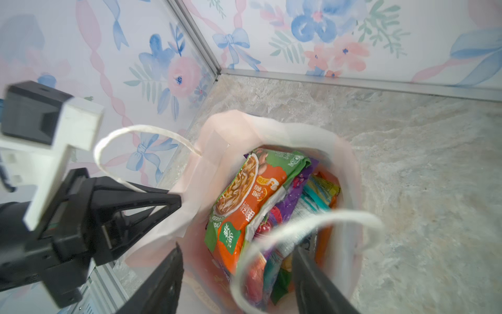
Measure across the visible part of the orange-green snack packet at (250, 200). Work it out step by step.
Real size ≈ 13.9 cm
Edge pixels: (213, 255), (283, 152)
Size in the image = √((283 − 213)² + (255 − 152)²) = 125 px
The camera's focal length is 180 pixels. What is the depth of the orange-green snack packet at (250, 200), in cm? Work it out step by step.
Depth = focal length × real size ÷ size in the image = 180 × 13.9 ÷ 125 = 20.0 cm
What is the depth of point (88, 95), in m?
0.430
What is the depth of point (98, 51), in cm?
42.3
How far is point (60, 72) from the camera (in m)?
0.382
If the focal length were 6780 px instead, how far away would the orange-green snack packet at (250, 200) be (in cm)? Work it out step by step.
Depth = focal length × real size ÷ size in the image = 6780 × 13.9 ÷ 125 = 753.9 cm
